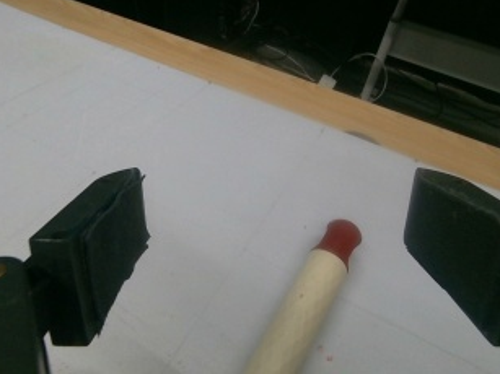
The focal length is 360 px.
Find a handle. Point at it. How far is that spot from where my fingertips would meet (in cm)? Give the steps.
Where the fingertips would meet: at (274, 199), depth ≈ 11.2 cm
Handle: at (305, 301), depth ≈ 17.4 cm
Forward = object depth - fingertip depth = 17.4 - 11.2 = 6.2 cm
Right of the fingertips ≈ 2.0 cm
Down from the fingertips ≈ 5.4 cm
Distance = √(forward² + right² + down²) = √(6.2² + 2.0² + 5.4²) = 8.5 cm
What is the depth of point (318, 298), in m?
0.177
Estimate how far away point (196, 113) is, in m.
0.310
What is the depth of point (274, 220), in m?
0.235
